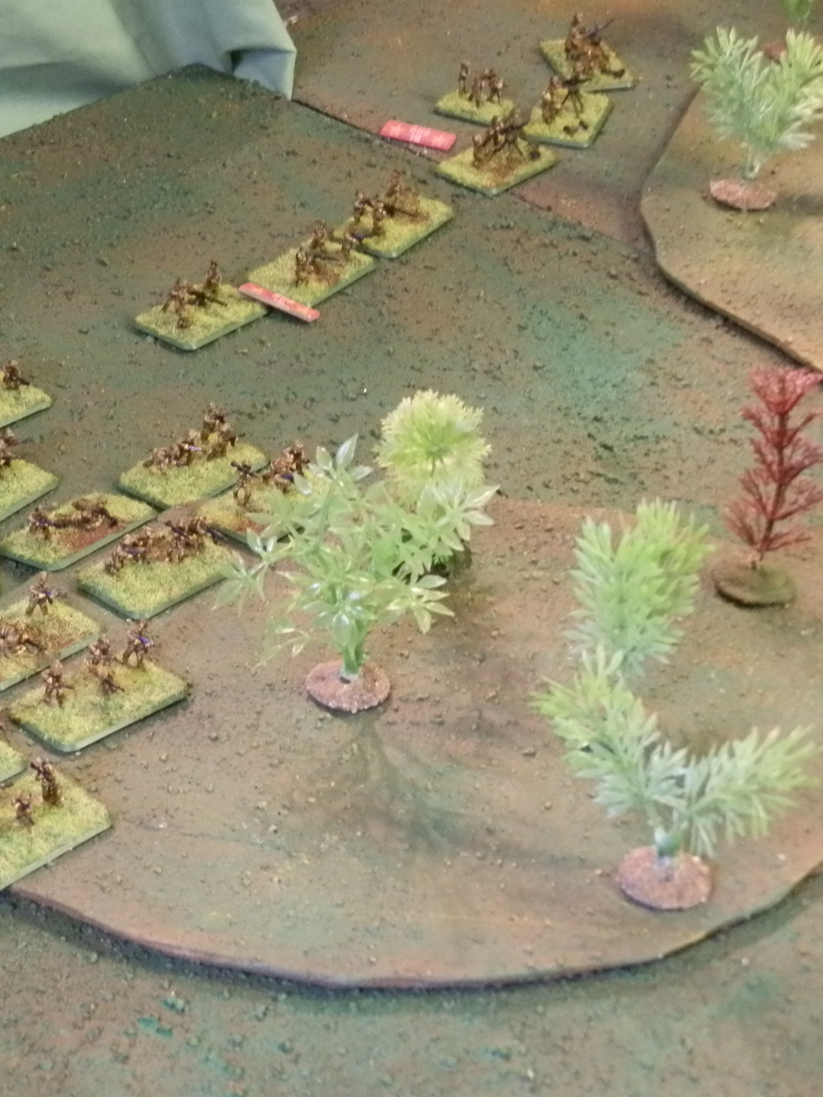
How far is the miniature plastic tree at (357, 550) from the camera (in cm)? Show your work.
Edge pixels: (465, 403), (269, 656)
Real size ≈ 9.8 cm
Size in the image = √((465 − 269)² + (656 − 403)²) = 320 px
Focal length ≈ 2740 px
Distance from the camera = focal length × real size ÷ size in the image = 2740 × 9.8 ÷ 320 = 83.9 cm
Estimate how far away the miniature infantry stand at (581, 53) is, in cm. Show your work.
Edge pixels: (540, 43), (634, 84)
Real size ≈ 4.6 cm
Size in the image = √((634 − 540)² + (84 − 43)²) = 103 px
Distance from the camera = focal length × real size ÷ size in the image = 2740 × 4.6 ÷ 103 = 122.4 cm
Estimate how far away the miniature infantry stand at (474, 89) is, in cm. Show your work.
Edge pixels: (446, 93), (513, 110)
Real size ≈ 3.0 cm
Size in the image = √((513 − 446)² + (110 − 93)²) = 69 px
Distance from the camera = focal length × real size ÷ size in the image = 2740 × 3.0 ÷ 69 = 119.1 cm
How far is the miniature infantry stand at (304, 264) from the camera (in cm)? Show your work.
Edge pixels: (248, 277), (375, 260)
Real size ≈ 5.0 cm
Size in the image = √((375 − 248)² + (277 − 260)²) = 128 px
Distance from the camera = focal length × real size ÷ size in the image = 2740 × 5.0 ÷ 128 = 107.0 cm
